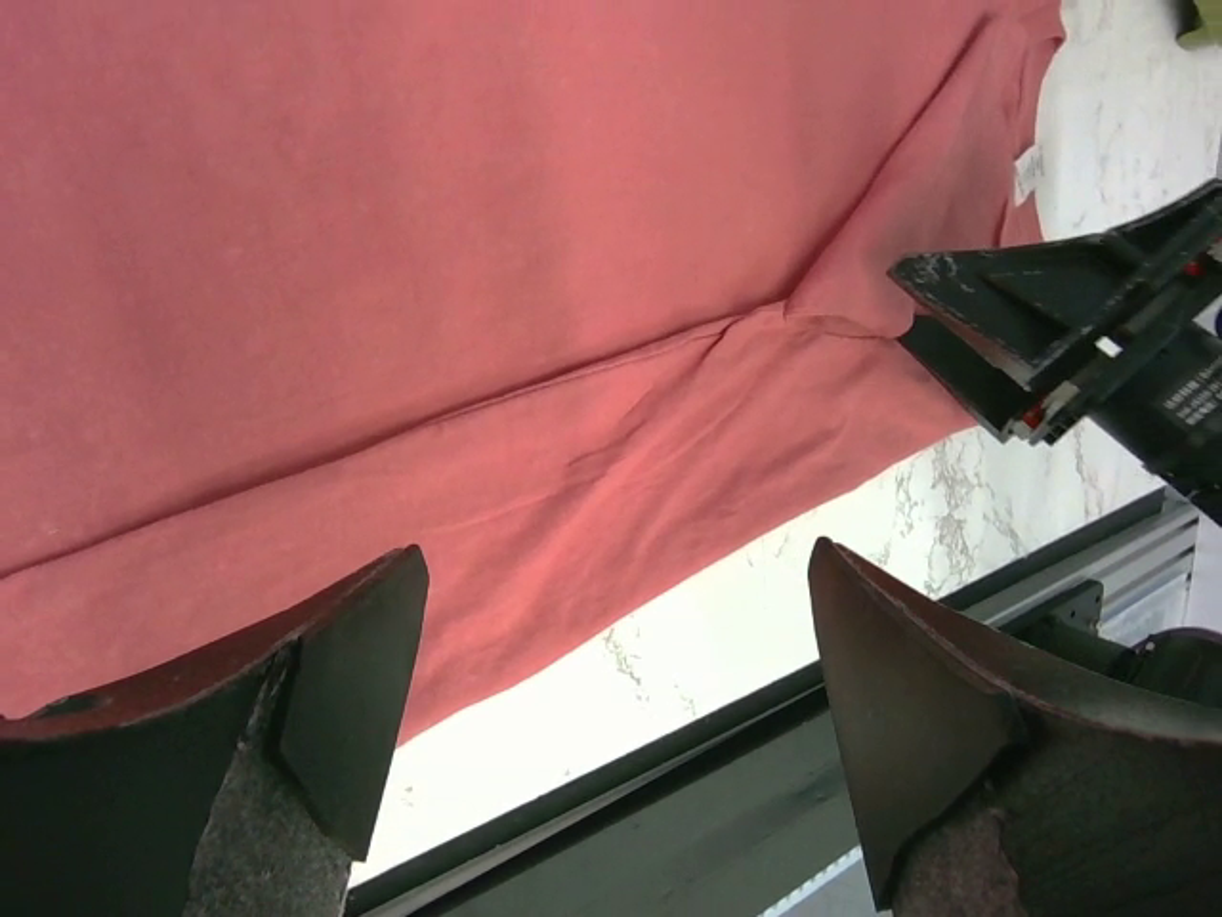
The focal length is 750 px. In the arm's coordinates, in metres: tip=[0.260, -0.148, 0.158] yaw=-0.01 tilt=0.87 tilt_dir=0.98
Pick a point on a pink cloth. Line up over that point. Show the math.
Pink cloth: at (503, 285)
Where the gripper would land: (397, 453)
Error right in the picture ≈ 0.043 m
Error up in the picture ≈ 0.060 m
Picture right, in the arm's axes = (cos(yaw), sin(yaw)) = (cos(-0.01), sin(-0.01)) = (1.000, -0.010)
Picture up, in the arm's axes = (-sin(yaw), cos(yaw)) = (0.010, 1.000)
Move = error right × picture right + error up × picture up = 0.043 × (1.000, -0.010) + 0.060 × (0.010, 1.000) = (0.044, 0.060) m
New position = tip + move = (0.260, -0.148) + (0.044, 0.060) = (0.304, -0.088) m
Length of the move = √(0.044² + 0.060²) = 0.074 m
Lined up to begin with (within 0.02 m)? 0.074 ≥ 0.02, so no
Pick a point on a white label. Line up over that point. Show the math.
White label: at (1028, 167)
Where the gripper would land: (397, 453)
Error right in the picture ≈ 0.390 m
Error up in the picture ≈ 0.140 m
Picture right, in the arm's axes = (cos(yaw), sin(yaw)) = (cos(-0.01), sin(-0.01)) = (1.000, -0.010)
Picture up, in the arm's axes = (-sin(yaw), cos(yaw)) = (0.010, 1.000)
Move = error right × picture right + error up × picture up = 0.390 × (1.000, -0.010) + 0.140 × (0.010, 1.000) = (0.391, 0.136) m
New position = tip + move = (0.260, -0.148) + (0.391, 0.136) = (0.651, -0.012) m
Length of the move = √(0.391² + 0.136²) = 0.414 m
Lined up to begin with (within 0.02 m)? 0.414 ≥ 0.02, so no
